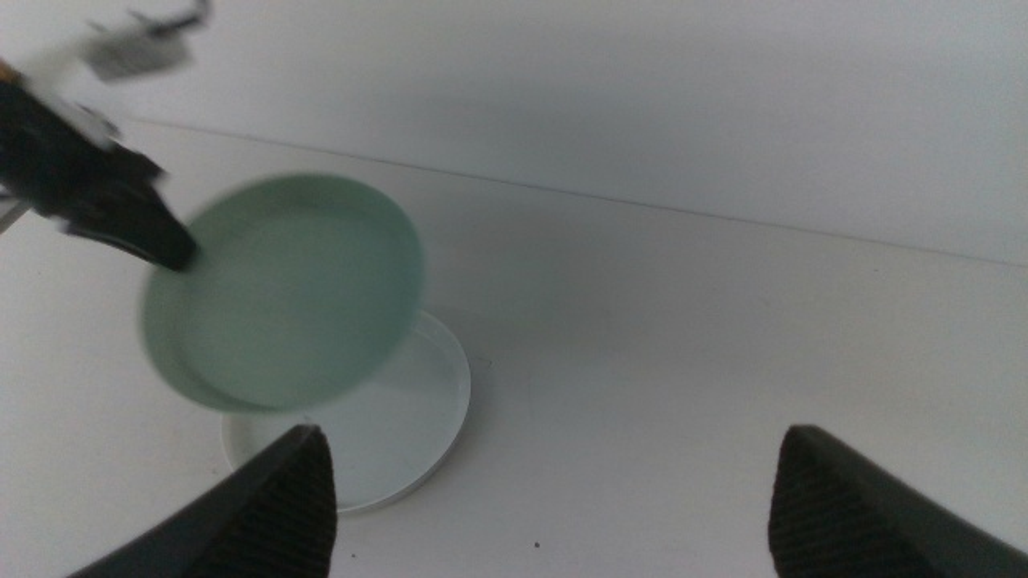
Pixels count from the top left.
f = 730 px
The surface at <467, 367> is 0.6 inches above the table.
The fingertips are 14.6 inches off the table.
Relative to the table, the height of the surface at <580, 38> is 6.2 inches.
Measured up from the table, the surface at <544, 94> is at 4.1 inches.
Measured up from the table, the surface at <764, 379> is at 0.0 inches.
